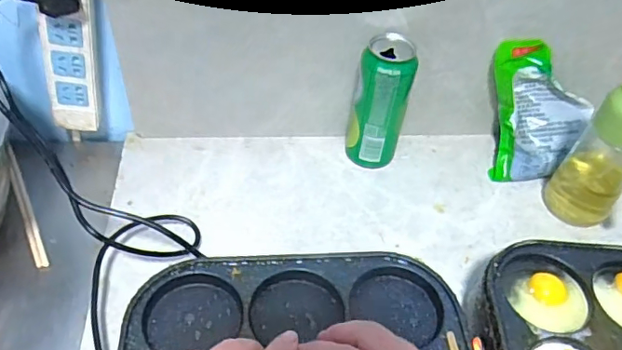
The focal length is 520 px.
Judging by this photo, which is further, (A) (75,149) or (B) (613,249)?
(A) (75,149)

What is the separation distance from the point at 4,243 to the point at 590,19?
0.74m

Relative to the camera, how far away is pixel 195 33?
1.961 feet

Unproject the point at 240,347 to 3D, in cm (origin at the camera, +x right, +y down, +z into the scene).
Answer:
(-4.3, 10.5, 31.8)

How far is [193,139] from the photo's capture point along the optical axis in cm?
71.1

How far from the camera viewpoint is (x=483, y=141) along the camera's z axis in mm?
753

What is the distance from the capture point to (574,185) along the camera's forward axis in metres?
0.66

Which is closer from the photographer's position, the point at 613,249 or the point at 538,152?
the point at 613,249

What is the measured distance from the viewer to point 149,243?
1.914 feet

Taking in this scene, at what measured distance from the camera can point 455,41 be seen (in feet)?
2.10

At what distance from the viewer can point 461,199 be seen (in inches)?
26.25

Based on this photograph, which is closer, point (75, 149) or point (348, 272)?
point (348, 272)

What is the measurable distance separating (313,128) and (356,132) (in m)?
0.07

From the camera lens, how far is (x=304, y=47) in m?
0.61

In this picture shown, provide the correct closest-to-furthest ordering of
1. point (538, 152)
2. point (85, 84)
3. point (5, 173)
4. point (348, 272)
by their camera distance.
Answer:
point (348, 272)
point (5, 173)
point (85, 84)
point (538, 152)

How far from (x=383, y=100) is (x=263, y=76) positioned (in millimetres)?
148

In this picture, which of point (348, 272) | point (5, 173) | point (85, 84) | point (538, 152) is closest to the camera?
point (348, 272)

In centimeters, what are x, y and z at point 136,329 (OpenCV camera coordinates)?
(-14.5, 12.8, 43.7)

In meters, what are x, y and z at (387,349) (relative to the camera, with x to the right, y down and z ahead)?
(0.045, 0.103, 0.309)

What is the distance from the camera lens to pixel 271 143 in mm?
706

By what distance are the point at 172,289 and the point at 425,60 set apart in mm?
408

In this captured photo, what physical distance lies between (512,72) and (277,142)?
314 mm

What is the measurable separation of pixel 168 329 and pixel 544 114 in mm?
529
